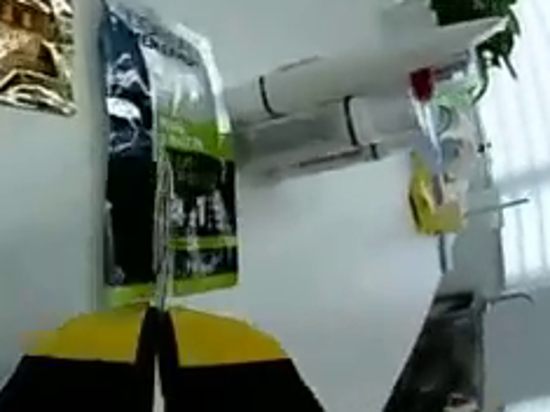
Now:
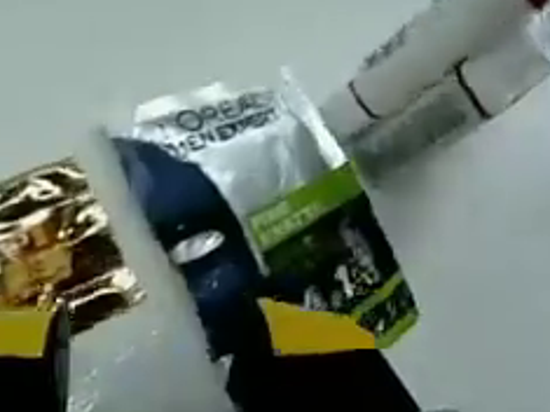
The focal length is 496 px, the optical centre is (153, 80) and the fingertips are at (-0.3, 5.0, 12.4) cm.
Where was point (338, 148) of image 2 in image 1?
[227, 121]
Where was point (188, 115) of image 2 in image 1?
[146, 21]
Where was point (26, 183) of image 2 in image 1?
out of view
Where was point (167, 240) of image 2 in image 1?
[107, 91]
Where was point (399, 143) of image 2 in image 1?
[275, 139]
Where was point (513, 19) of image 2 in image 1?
[400, 88]
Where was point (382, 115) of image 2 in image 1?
[274, 111]
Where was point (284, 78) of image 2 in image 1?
[206, 48]
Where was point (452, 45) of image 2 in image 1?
[349, 80]
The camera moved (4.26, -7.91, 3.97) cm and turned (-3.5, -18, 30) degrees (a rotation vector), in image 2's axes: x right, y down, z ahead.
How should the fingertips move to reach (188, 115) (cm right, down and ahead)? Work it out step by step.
Same point in image 1: (146, 21)
Lens distortion: small
Without the rotation = (146, 21) rotated by (3.5, 18, -30) degrees = (261, -41)
Parallax in y = -41 - 115 = -156 px
Pixels from centre = -41 - 80 = -121 px
Depth = (focal length * move down - pixels from centre * move ahead) / parallax = (496 * (-7.91) - (-121) * 3.97) / (-156) = (-3923.36 - (-480.37)) / (-156) = -3442.99 / (-156) = 22.1 cm
Right of the camera = (x - centre x) * depth / focal length = (188 - 153) * 22.1 / 496 = 1.6 cm
Down from the camera = (y - centre y) * depth / focal length = (115 - 80) * 22.1 / 496 = 1.6 cm
From the fingertips = (right, down, depth) - fingertips = (1.6, 1.6, 22.1) - (-0.3, 5.0, 12.4) = (1.9, -3.4, 9.7) cm
Between the fingers? no
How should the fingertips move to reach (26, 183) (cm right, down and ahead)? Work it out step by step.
Same point in image 1: out of view, so can't triangulate
Depth ≈ 18.0 cm
Right of the camera ≈ -4.8 cm
Down from the camera ≈ 3.9 cm
From the fingertips = (right, down, depth) - fingertips = (-4.8, 3.9, 18.0) - (-0.3, 5.0, 12.4) = (-4.5, -1.1, 5.6) cm
Between the fingers? no
